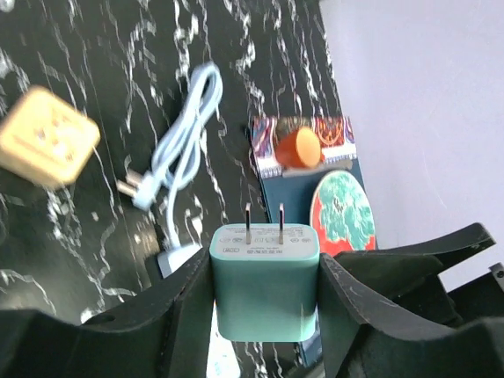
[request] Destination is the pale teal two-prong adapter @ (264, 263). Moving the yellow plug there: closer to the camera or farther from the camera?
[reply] Closer
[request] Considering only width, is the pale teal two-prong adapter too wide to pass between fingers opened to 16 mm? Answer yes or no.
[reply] Yes
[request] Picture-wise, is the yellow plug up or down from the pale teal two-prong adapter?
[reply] Up
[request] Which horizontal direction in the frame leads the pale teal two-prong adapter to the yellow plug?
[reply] Left
